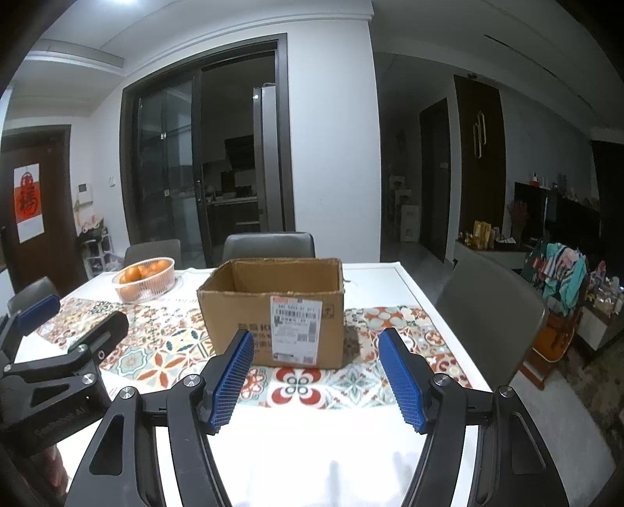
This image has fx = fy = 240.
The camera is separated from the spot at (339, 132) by 1.37 m.
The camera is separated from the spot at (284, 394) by 0.34 m.
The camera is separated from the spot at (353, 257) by 1.68 m.
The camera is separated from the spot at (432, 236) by 3.08 m.
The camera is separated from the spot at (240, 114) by 3.04 m.
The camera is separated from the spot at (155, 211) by 1.72 m.
